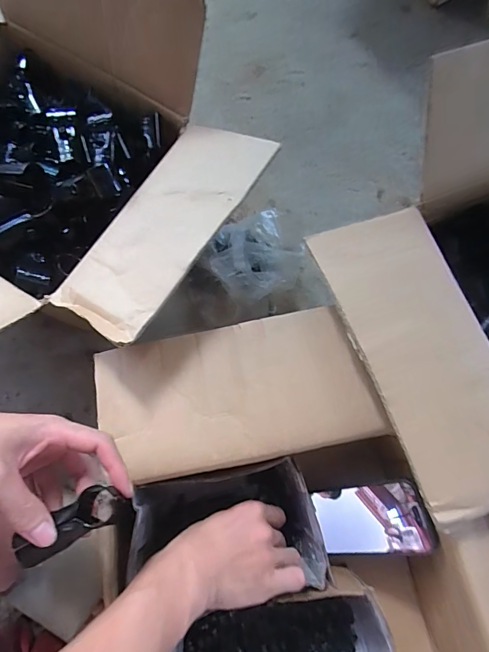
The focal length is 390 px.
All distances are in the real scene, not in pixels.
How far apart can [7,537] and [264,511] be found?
0.861 ft

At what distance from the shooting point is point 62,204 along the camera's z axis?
45.2 cm

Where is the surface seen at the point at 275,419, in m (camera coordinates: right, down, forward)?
(0.030, 0.091, 0.376)

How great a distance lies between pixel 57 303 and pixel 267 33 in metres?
0.592

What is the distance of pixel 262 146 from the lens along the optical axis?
0.402 metres

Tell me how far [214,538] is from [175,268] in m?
0.255

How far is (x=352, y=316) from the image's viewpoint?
37.9 centimetres

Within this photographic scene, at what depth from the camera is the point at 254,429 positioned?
0.374m

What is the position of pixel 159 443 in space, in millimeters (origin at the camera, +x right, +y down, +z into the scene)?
(-82, 114, 370)

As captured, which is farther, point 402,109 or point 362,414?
point 402,109

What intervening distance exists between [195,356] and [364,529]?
0.261 m

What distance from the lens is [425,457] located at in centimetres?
34.3

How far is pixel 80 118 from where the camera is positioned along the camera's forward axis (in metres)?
0.478

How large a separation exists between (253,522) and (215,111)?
0.607m

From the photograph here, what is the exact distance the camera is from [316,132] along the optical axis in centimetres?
62.3

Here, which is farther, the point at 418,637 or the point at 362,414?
the point at 418,637

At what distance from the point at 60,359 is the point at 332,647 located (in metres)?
0.489

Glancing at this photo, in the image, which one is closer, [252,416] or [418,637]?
[252,416]

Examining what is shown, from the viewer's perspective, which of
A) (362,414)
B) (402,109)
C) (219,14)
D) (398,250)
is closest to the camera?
(362,414)

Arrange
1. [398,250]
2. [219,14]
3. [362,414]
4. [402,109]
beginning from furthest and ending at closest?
[219,14], [402,109], [398,250], [362,414]

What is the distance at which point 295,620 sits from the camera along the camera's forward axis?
41.4 cm

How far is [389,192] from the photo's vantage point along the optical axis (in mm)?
601

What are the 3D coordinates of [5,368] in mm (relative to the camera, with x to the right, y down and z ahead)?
(-340, 60, 546)
